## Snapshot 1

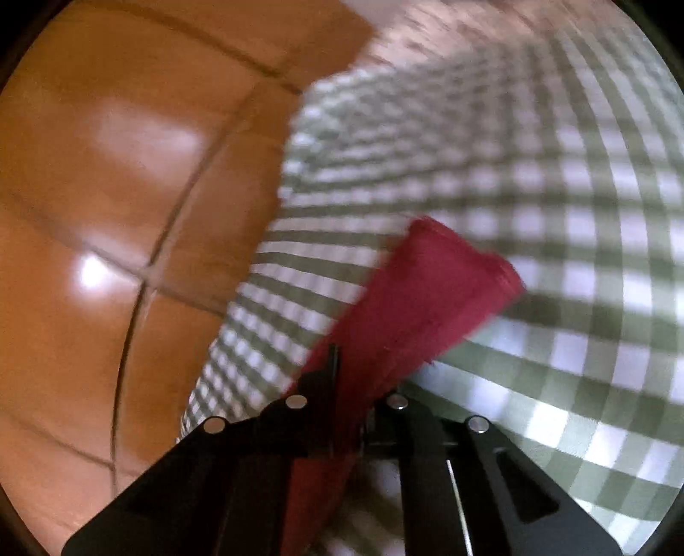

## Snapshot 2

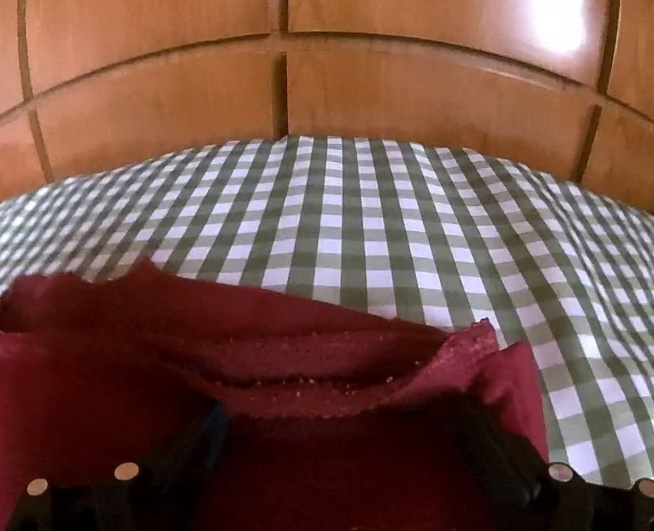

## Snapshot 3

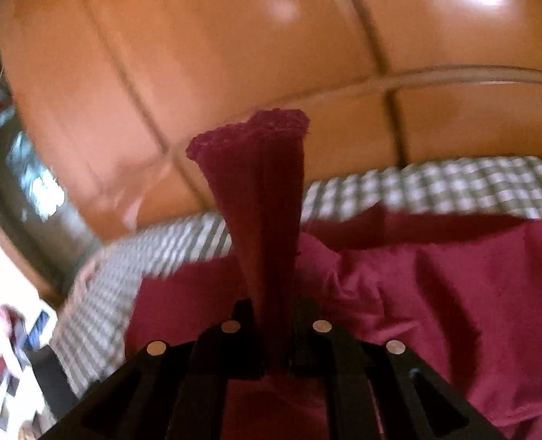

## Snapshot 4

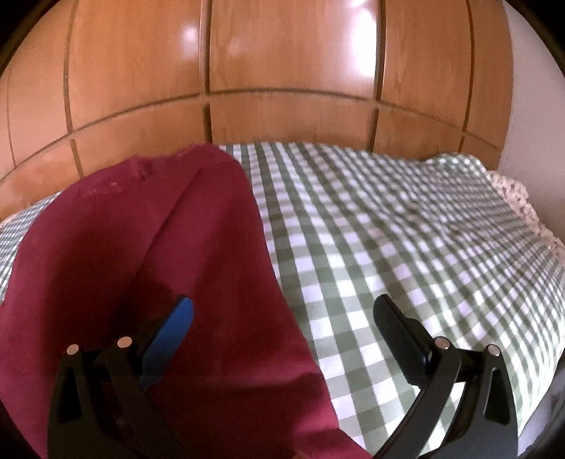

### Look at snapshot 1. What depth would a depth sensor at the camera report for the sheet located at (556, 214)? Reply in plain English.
The distance between the camera and the sheet located at (556, 214) comes out to 9.6 centimetres.

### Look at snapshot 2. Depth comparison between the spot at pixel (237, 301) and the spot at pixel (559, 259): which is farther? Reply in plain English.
Measured from the camera, the farther of the spot at pixel (237, 301) and the spot at pixel (559, 259) is the spot at pixel (559, 259).

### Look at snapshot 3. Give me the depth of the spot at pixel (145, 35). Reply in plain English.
Relative to the camera, the spot at pixel (145, 35) sits at a depth of 26.2 centimetres.

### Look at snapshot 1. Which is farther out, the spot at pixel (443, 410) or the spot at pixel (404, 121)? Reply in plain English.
Of the spot at pixel (443, 410) and the spot at pixel (404, 121), the camera is farther from the spot at pixel (404, 121).

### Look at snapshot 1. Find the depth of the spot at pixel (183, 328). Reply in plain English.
The spot at pixel (183, 328) has a depth from the camera of 34.6 centimetres.

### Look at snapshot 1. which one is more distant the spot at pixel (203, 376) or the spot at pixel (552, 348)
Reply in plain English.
Checking the spot at pixel (203, 376) against the spot at pixel (552, 348), the farther from the camera turns out to be the spot at pixel (203, 376).

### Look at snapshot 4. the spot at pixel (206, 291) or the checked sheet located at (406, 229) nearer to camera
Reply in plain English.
Of the two, the spot at pixel (206, 291) and the checked sheet located at (406, 229), the one nearest the camera is the spot at pixel (206, 291).

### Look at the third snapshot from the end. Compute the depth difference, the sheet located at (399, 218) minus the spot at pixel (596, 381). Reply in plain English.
The front-to-back separation from the spot at pixel (596, 381) back to the sheet located at (399, 218) is 12.0 centimetres.

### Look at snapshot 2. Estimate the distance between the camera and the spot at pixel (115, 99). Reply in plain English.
The spot at pixel (115, 99) is at a depth of 35.4 centimetres.

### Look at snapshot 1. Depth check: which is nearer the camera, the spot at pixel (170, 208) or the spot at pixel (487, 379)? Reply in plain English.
Of the spot at pixel (170, 208) and the spot at pixel (487, 379), the shallower in depth is the spot at pixel (487, 379).

